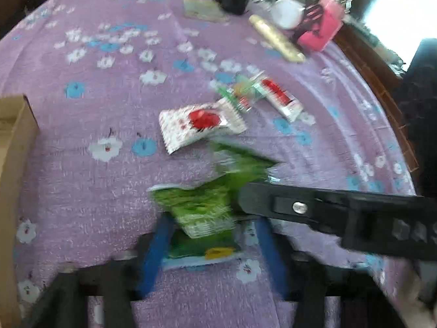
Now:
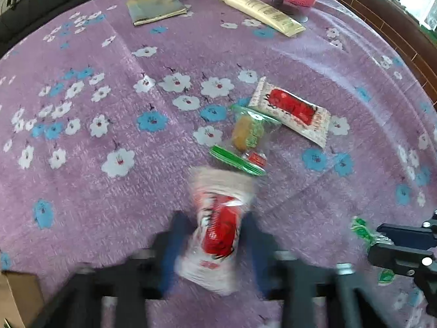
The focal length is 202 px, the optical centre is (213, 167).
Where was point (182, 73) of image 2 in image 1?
[211, 51]
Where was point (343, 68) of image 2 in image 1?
[324, 92]
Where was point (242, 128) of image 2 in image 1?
[240, 85]
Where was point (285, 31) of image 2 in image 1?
[289, 57]
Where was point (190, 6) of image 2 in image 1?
[228, 18]
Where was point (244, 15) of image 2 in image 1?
[263, 38]
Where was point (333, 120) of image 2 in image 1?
[304, 114]
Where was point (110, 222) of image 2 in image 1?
[132, 104]
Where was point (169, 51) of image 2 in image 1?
[206, 38]
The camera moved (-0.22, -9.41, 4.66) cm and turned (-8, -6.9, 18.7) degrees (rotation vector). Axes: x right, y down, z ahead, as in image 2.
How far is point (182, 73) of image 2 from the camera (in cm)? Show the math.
Match in image 1: (211, 51)
Lens distortion: too large to triangulate
Depth ≈ 17.0 cm
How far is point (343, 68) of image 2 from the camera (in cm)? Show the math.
Match in image 1: (324, 92)
Lens distortion: too large to triangulate
Depth ≈ 19.1 cm
